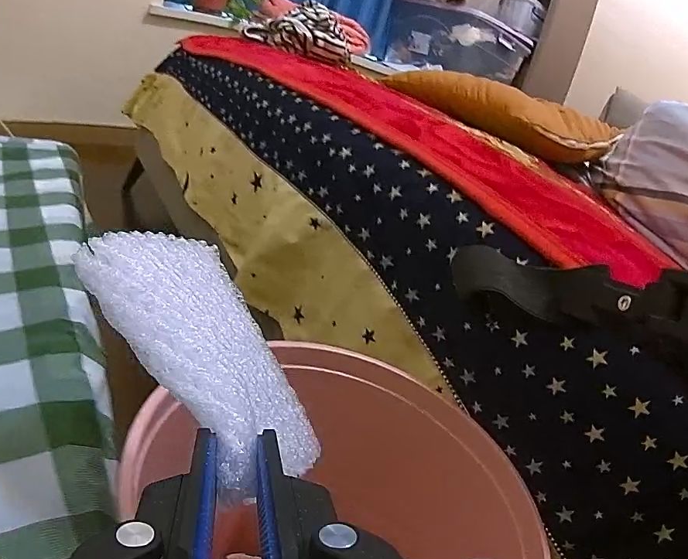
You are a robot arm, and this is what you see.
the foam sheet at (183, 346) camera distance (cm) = 13
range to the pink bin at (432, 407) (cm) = 33
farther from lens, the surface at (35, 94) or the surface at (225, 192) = surface at (35, 94)
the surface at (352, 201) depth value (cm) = 43
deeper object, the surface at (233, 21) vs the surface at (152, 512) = surface at (233, 21)
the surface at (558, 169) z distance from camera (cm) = 90
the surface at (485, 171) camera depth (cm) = 38
